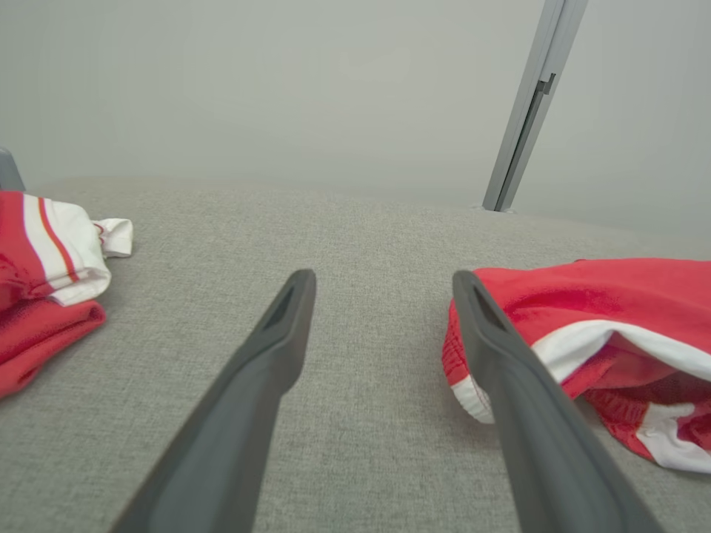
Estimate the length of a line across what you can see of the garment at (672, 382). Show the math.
Physical span ≈ 12.7 cm
Endpoints: (669, 260), (675, 468)
Span in the image = √((675 − 669)² + (468 − 260)²) = 208 px
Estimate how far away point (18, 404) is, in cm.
16.6
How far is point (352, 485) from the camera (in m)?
0.160
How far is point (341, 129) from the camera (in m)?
0.663
